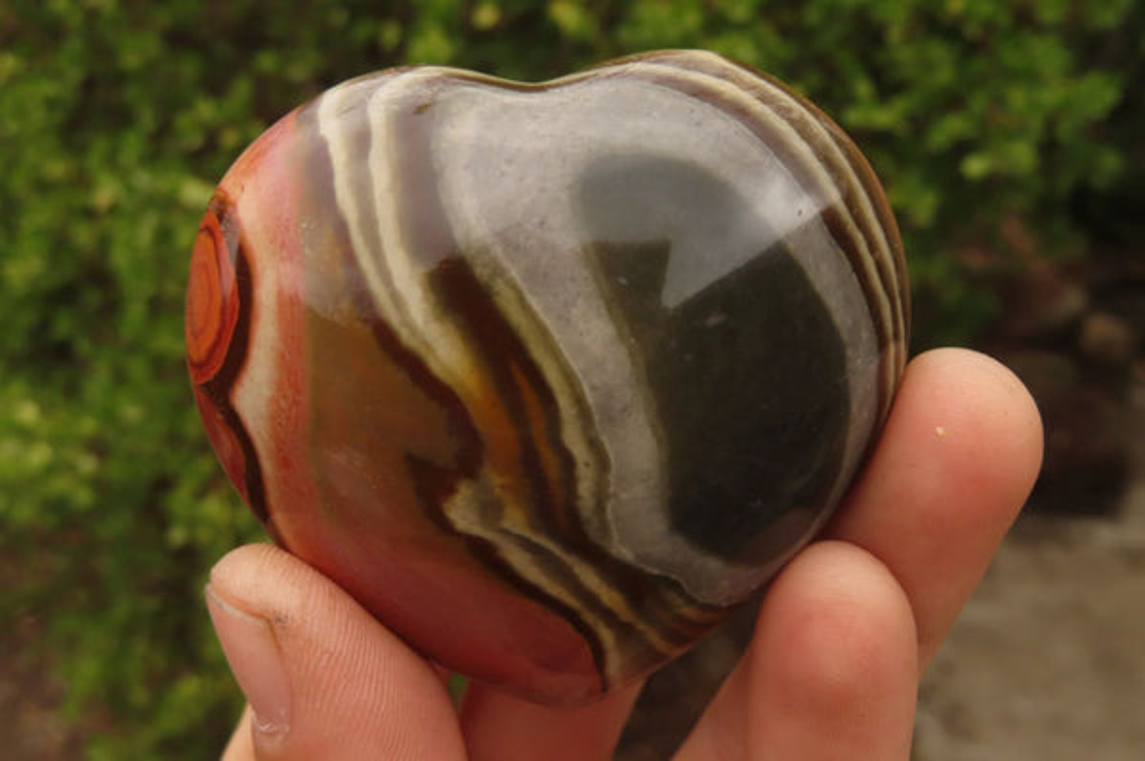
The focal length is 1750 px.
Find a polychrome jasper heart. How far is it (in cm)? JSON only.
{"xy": [548, 349], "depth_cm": 15.5}
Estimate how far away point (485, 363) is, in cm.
15.5
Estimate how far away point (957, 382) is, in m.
0.17
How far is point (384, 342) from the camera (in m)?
0.16
